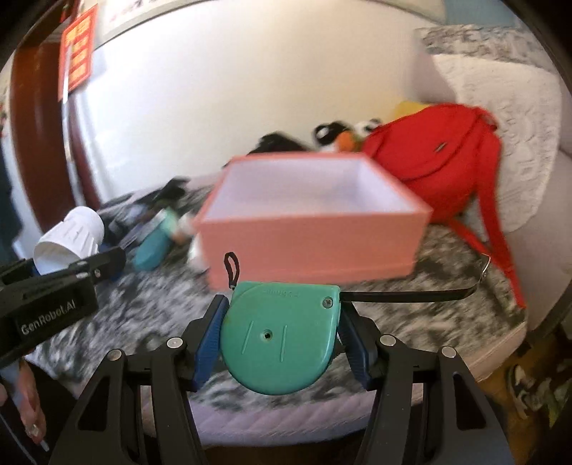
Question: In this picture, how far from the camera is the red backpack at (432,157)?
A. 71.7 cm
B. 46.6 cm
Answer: B.

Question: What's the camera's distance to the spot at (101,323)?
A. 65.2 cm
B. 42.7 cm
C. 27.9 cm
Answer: C.

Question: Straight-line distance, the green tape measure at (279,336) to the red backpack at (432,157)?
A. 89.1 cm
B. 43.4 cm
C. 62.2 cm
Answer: C.

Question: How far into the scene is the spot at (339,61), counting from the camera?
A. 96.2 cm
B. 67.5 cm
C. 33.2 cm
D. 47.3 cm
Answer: B.

